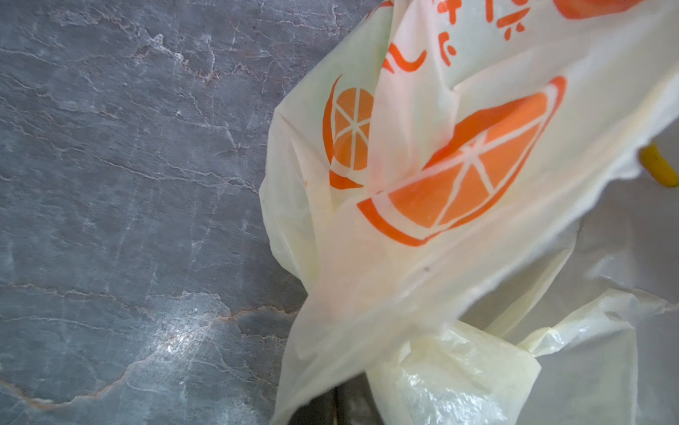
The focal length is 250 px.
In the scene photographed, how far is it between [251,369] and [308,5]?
8.62 inches

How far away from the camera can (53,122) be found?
12.5 cm

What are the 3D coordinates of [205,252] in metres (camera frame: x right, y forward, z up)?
(-0.074, 0.139, -0.021)

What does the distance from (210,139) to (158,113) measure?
30 millimetres

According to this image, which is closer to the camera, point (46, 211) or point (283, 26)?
point (46, 211)

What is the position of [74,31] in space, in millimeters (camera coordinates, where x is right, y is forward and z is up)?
(-144, 131, 91)

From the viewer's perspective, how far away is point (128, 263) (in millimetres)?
129

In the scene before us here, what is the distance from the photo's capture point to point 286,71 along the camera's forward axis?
0.16 metres

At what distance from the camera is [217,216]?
0.14 metres

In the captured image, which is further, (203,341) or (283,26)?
(283,26)

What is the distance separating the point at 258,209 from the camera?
14.9 cm

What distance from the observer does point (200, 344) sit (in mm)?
135

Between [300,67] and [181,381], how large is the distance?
0.18 meters

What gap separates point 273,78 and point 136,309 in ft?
0.47

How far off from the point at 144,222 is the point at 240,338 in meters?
0.08

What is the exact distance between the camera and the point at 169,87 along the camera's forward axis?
0.464 feet

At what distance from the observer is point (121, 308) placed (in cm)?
12.7

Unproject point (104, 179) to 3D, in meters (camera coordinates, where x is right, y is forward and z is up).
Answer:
(-0.123, 0.129, 0.016)

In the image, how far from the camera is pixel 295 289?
0.15m

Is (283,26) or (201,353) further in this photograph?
(283,26)

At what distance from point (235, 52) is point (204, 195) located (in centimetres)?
8.6
